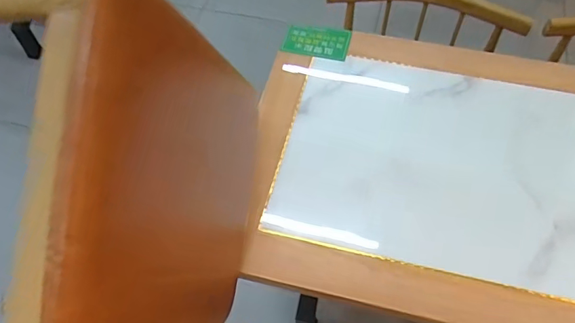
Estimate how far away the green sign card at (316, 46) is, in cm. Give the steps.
Endpoints: (285, 36), (349, 47)
Physical size ≈ 14.2 cm
Size in the image = √((349 - 285)² + (47 - 36)²) = 65 px
Focal length ≈ 480 px
Depth = focal length · physical size / size in the image = 480 · 14.2 / 65 = 104.9 cm
